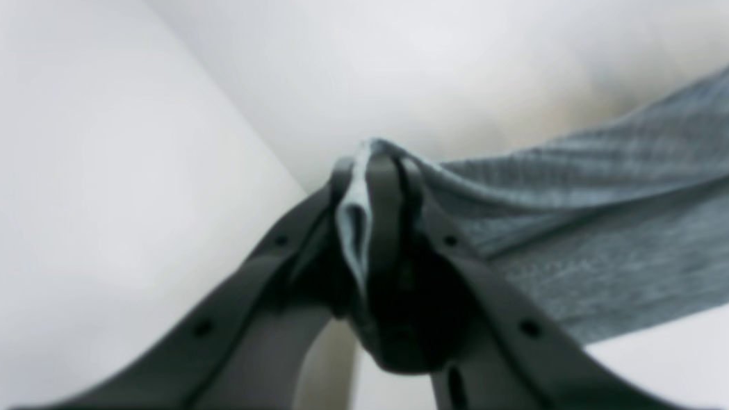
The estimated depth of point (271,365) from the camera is 7.4 centimetres.
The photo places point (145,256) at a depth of 50.8 centimetres.
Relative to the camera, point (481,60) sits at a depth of 56.1 centimetres.
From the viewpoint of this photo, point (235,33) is 61.8 centimetres away.
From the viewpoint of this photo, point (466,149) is 66.5 centimetres away.
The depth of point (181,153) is 58.4 centimetres.
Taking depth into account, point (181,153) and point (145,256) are 16.5 centimetres apart.
